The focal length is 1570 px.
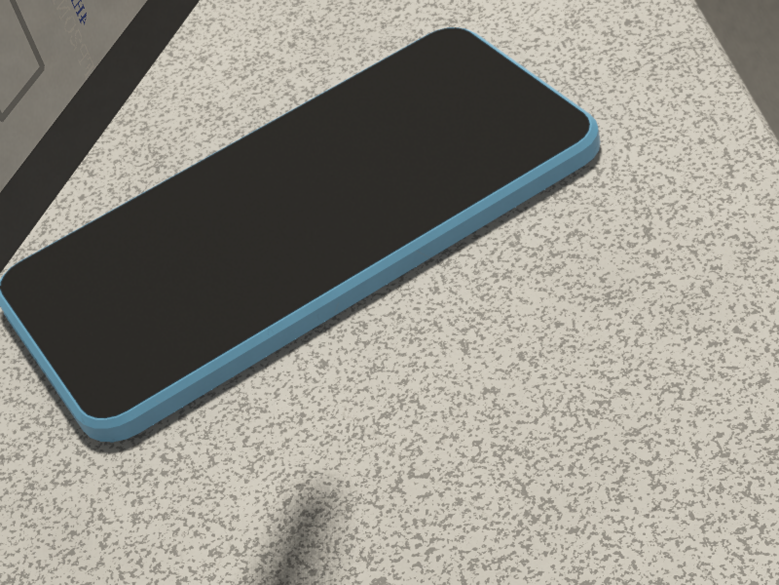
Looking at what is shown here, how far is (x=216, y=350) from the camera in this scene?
1.262ft

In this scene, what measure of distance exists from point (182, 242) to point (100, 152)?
0.066 m

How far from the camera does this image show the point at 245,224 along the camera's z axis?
1.366ft

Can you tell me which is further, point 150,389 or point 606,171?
point 606,171

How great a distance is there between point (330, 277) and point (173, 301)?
4.1 centimetres

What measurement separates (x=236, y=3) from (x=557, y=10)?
0.109 metres

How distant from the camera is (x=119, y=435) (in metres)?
0.378

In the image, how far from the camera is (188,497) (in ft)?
1.193

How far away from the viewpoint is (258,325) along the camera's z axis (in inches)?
15.27

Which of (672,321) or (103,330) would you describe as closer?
(672,321)

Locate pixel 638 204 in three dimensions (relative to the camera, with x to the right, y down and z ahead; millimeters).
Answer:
(64, -23, 402)

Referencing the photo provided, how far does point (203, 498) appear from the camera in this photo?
36.3cm

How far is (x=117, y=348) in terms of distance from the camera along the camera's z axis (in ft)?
1.288

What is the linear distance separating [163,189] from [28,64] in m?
0.183

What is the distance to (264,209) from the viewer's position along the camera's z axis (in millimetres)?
419

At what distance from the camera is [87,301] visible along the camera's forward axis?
0.408 meters

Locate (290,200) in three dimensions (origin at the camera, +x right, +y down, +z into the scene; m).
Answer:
(-0.026, -0.025, 0.420)

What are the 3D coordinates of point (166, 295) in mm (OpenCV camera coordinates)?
(-57, 1, 403)

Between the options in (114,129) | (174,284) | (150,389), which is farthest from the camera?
(114,129)

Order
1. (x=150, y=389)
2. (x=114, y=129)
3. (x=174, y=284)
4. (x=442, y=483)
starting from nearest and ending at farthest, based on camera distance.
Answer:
1. (x=442, y=483)
2. (x=150, y=389)
3. (x=174, y=284)
4. (x=114, y=129)

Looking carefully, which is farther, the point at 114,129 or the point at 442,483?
the point at 114,129

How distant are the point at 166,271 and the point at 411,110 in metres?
0.083

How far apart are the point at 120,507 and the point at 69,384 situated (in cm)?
3.8
